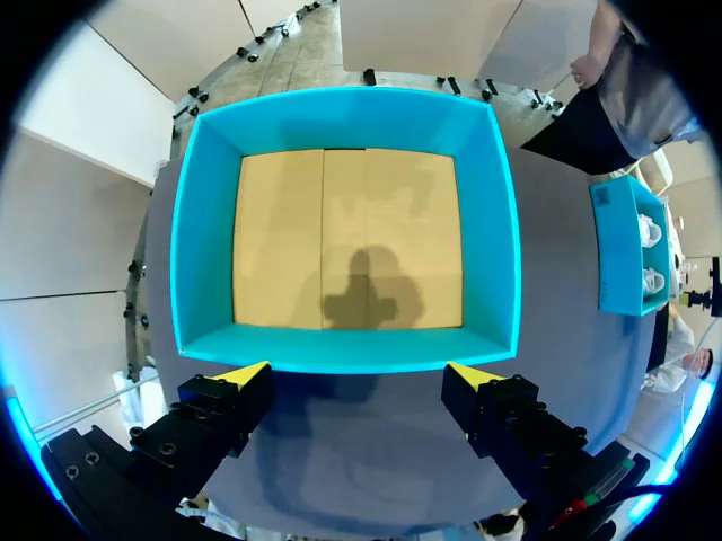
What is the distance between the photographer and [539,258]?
0.35 meters

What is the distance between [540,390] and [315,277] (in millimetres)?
501

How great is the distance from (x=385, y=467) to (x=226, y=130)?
0.62 m

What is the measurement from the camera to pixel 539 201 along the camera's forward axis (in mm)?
346

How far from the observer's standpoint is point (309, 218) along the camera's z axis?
13.36 inches

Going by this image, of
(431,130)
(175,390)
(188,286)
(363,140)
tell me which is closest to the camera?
(188,286)

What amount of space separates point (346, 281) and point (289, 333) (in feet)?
0.36

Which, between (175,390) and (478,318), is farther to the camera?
(175,390)

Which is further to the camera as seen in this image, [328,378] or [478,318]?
[328,378]

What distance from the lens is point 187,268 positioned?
227 millimetres

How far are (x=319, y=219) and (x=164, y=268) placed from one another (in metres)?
0.32

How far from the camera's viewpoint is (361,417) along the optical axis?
0.34 meters

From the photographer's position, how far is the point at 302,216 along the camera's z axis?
33.9 cm

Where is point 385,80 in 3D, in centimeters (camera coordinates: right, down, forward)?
(16.6, -124.6, 113.6)

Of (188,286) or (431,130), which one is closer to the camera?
(188,286)

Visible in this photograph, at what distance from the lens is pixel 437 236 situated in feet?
1.12

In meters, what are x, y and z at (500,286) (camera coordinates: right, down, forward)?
(0.159, 0.012, 0.236)

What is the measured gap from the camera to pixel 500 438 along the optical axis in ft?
0.15

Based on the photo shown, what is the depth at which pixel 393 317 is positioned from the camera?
13.37 inches

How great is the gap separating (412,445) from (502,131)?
5.779 feet

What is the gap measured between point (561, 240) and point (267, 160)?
56.5 cm

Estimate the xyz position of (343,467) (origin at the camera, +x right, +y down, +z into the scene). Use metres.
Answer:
(-0.030, 0.362, 0.345)

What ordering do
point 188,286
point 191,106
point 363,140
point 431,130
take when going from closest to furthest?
point 188,286 < point 431,130 < point 363,140 < point 191,106
